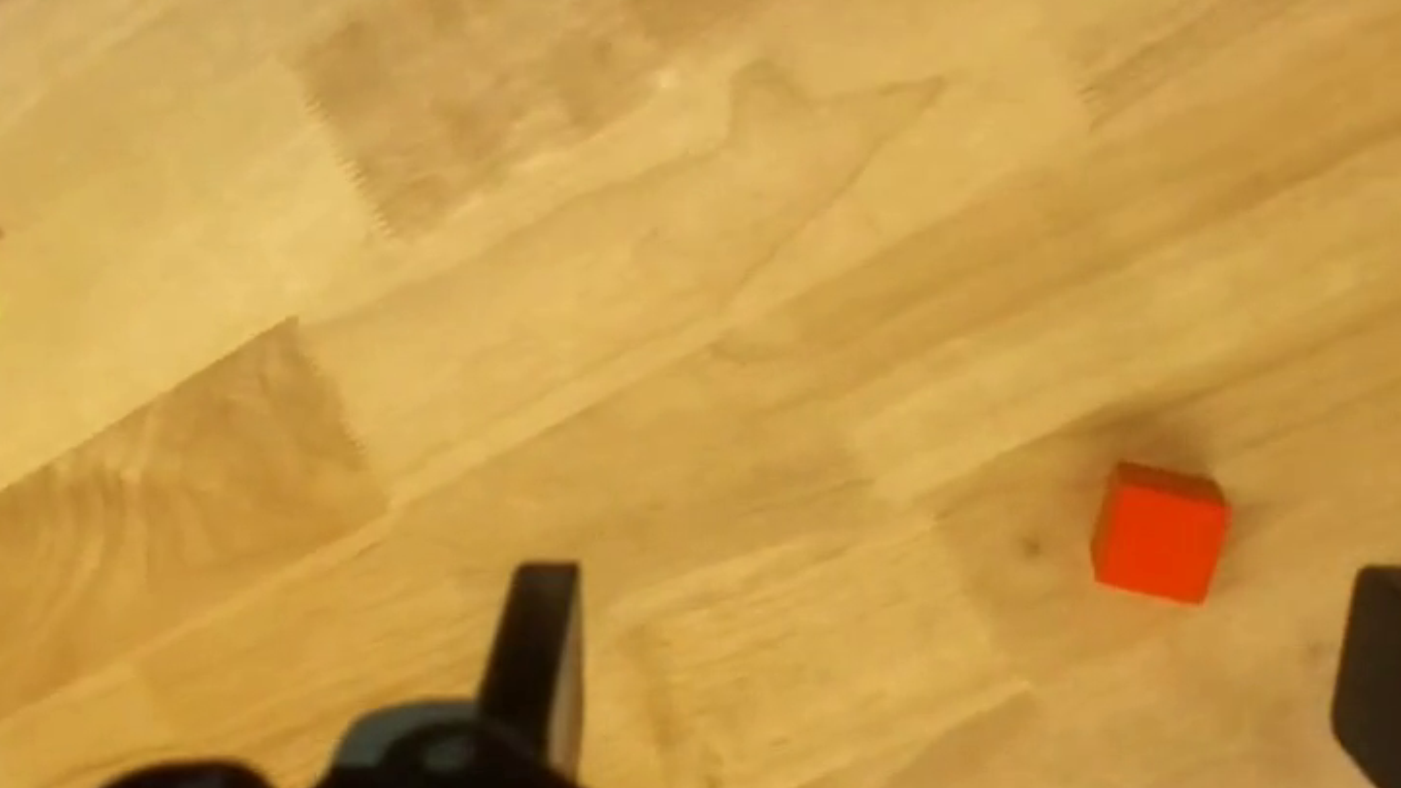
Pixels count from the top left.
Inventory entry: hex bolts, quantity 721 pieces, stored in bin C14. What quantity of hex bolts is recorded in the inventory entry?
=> 721 pieces
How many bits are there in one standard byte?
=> Eight bits
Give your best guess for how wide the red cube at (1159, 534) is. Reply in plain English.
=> I'd put it at 3.7 cm.
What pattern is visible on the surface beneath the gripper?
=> Wood grain in joined strips
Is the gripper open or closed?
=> It is open.
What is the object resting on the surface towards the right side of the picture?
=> It is a small red cube.
